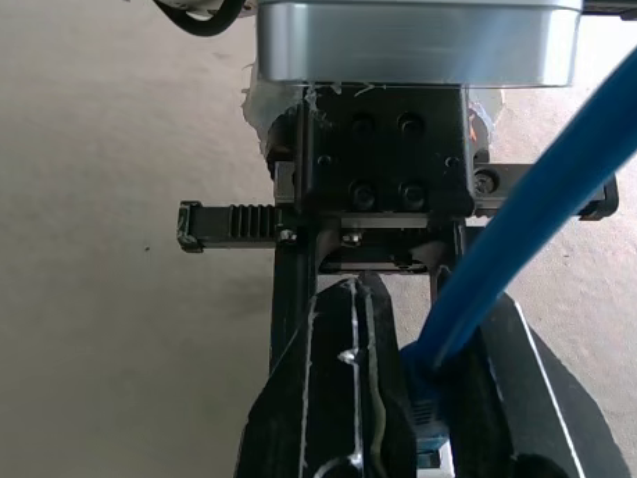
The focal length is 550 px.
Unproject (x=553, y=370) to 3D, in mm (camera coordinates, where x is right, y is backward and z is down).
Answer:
(29, -65, 16)

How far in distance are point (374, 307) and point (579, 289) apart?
14.6cm

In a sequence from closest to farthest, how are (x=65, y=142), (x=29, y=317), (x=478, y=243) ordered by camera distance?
(x=478, y=243) → (x=29, y=317) → (x=65, y=142)

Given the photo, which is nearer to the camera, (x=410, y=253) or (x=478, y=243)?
(x=478, y=243)

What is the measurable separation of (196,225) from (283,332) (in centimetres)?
4.3

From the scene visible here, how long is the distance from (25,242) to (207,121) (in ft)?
0.317

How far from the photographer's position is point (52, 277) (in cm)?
20.8

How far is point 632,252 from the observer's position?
0.205 meters

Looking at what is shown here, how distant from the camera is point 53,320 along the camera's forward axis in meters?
0.195

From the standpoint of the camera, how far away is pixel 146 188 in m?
0.238

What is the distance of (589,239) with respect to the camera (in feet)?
0.685

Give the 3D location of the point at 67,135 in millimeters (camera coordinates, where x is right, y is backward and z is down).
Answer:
(-118, -262, -49)

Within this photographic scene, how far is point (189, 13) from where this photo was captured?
195 millimetres

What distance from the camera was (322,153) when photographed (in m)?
0.114

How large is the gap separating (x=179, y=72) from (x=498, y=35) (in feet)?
0.804

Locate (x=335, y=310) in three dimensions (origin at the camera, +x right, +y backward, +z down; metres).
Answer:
(0.002, -0.078, 0.010)

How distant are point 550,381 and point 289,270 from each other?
70mm

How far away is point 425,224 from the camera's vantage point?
12.0 centimetres

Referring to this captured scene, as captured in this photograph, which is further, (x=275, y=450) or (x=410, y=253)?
(x=410, y=253)

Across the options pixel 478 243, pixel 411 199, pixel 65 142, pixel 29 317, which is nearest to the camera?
pixel 478 243

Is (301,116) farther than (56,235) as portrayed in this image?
No

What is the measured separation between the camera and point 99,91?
11.17 inches

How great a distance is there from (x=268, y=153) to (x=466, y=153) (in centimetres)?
5.1
